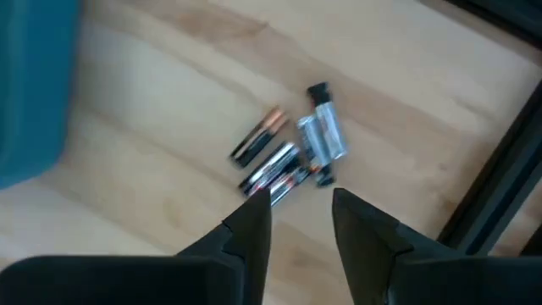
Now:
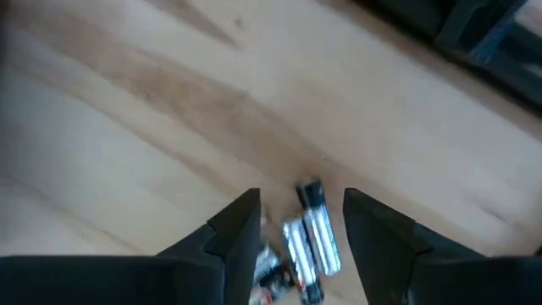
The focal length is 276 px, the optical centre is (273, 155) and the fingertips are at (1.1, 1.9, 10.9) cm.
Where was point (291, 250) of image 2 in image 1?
[306, 141]
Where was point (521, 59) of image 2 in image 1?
out of view
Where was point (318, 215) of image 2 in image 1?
[327, 109]
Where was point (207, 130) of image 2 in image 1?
[237, 53]
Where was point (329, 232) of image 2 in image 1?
[336, 123]
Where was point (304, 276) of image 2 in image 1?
[317, 161]
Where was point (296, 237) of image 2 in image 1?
[310, 129]
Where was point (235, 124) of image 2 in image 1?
[257, 47]
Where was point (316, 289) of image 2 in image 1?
[327, 173]
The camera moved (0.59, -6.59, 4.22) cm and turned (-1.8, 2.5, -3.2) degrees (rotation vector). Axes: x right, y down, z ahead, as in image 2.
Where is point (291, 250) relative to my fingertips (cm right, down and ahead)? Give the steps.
Same point in image 1: (306, 141)
Lens distortion: small
Corrected for the turn = (306, 141) rotated by (1.8, -2.5, 3.2) degrees = (295, 134)
Shift in y = 134 - 250 = -116 px
Pixels from centre = 134 - 155 = -21 px
Depth = (focal length * move down - pixels from centre * move ahead) / shift = (276 * (-6.59) - (-21) * 4.22) / (-116) = (-1818.84 - (-88.62)) / (-116) = -1730.22 / (-116) = 14.9 cm
Right of the camera = (x - centre x) * depth / focal length = (291 - 273) * 14.9 / 276 = 1.0 cm
Down from the camera = (y - centre y) * depth / focal length = (250 - 155) * 14.9 / 276 = 5.1 cm
From the fingertips = (right, down, depth) - fingertips = (1.0, 5.1, 14.9) - (1.1, 1.9, 10.9) = (-0.1, 3.2, 4.0) cm
Between the fingers? no
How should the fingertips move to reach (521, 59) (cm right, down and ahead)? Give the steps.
Same point in image 1: out of view, so can't triangulate
Depth by eye ~ 11.9 cm
Right of the camera = (x - centre x) * depth / focal length = (521 - 273) * 11.9 / 276 = 10.7 cm
Down from the camera = (y - centre y) * depth / focal length = (59 - 155) * 11.9 / 276 = -4.1 cm
From the fingertips = (right, down, depth) - fingertips = (10.7, -4.1, 11.9) - (1.1, 1.9, 10.9) = (9.6, -6.0, 1.0) cm
Between the fingers? no
